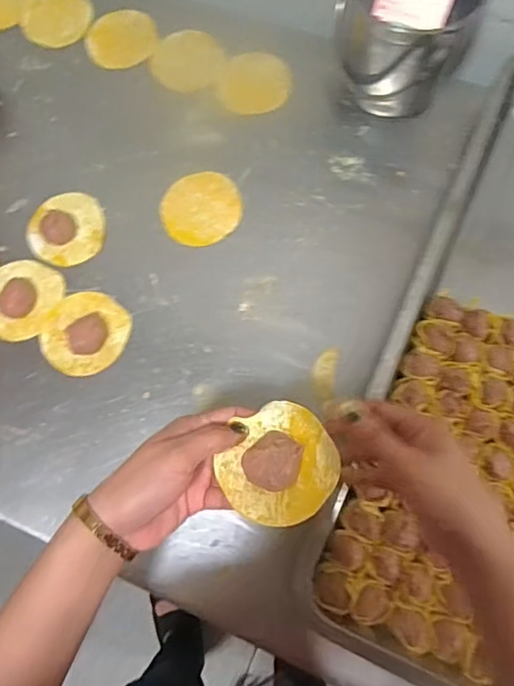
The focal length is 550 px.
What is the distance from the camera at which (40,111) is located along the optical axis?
61.4 centimetres

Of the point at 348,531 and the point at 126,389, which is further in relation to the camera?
the point at 126,389

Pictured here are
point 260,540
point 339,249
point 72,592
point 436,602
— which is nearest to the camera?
point 72,592

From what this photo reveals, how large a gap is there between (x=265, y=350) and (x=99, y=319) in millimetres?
163

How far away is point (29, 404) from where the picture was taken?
20.47 inches

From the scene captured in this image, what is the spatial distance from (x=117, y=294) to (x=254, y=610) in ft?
1.032

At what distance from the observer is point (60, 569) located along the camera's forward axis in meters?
0.329

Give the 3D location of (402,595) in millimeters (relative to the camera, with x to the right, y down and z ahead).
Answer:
(114, 198, 444)

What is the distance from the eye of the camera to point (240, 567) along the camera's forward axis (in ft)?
1.572

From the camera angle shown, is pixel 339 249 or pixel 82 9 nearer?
pixel 339 249

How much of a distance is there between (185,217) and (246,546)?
32.2 centimetres

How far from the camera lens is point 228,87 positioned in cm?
61.0

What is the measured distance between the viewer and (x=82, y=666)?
107.7 cm

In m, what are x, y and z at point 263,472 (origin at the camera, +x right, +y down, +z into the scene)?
(0.004, 0.083, 0.361)

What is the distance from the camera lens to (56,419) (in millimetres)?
519

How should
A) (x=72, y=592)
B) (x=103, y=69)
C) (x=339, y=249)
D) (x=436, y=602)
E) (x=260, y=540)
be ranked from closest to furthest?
(x=72, y=592)
(x=436, y=602)
(x=260, y=540)
(x=339, y=249)
(x=103, y=69)

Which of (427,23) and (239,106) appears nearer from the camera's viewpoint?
(427,23)

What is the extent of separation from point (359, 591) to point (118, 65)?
598mm

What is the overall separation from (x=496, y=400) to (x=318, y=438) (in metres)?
0.192

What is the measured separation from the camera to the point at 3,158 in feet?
1.978

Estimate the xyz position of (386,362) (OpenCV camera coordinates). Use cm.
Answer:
(11.1, 1.6, 47.9)

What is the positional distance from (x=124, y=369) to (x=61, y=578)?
0.232 meters

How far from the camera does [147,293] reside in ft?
1.817
